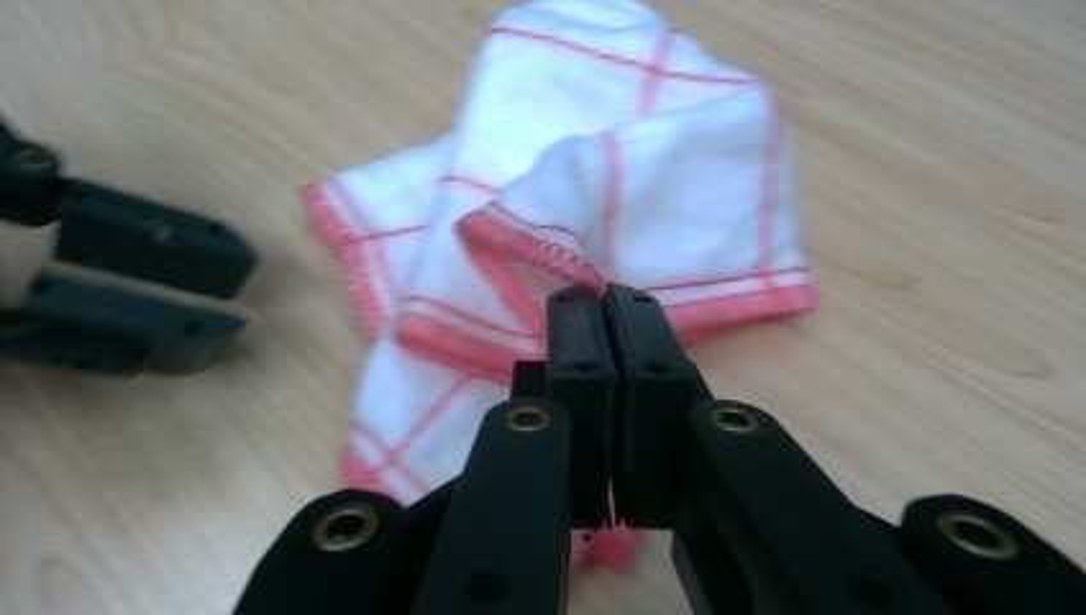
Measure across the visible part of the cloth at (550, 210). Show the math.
Real span ~ 13.2 cm
Edge pixels: (357, 304), (775, 103)
Apparent span = sqrt((775 - 357)**2 + (304 - 103)**2) = 464 px
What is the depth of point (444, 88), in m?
0.23
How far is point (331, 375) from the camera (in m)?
0.16
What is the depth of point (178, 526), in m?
0.14
